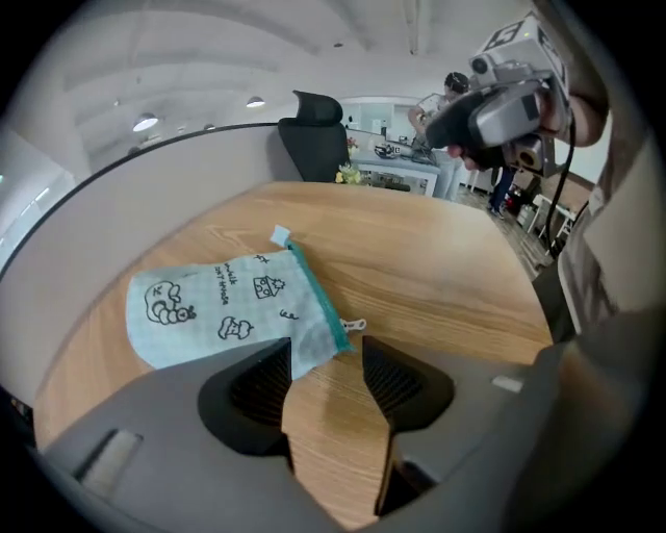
- Hey, which is nearer the camera, the surface at (398, 197) or the surface at (281, 228)? Use a full sentence.
- Out of the surface at (398, 197) and the surface at (281, 228), closest to the camera is the surface at (281, 228).
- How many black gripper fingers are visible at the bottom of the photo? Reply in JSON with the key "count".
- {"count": 2}
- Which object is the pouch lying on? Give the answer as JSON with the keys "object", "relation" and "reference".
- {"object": "pouch", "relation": "on", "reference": "wooden table"}
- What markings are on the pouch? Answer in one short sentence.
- It has black cartoon line drawings and lettering on a pale checked background.
- Looking at this photo, what's the depth of the surface at (275, 144)? Use a full sentence.
- The depth at the surface at (275, 144) is 59.5 centimetres.
- How far from the camera would you say the pouch seen at (218, 303) is? Use a full sentence.
- The pouch seen at (218, 303) sits 11.3 centimetres from the camera.
